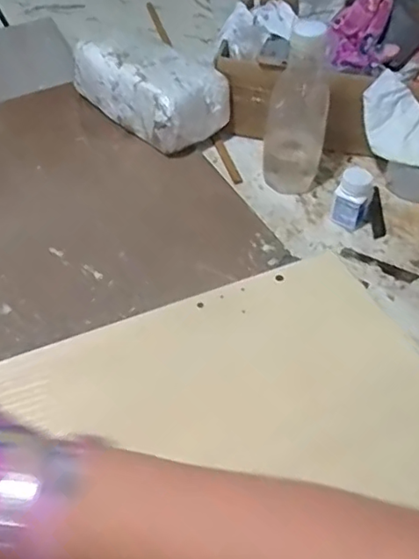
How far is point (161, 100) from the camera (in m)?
0.802
